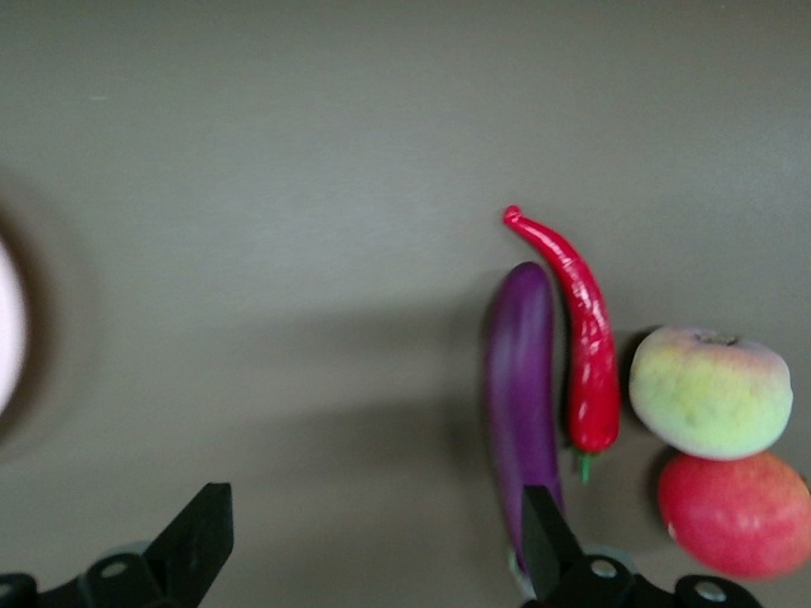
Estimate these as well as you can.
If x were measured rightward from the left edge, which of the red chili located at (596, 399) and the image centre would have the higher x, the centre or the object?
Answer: the object
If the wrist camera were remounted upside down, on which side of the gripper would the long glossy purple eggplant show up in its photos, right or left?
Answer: left
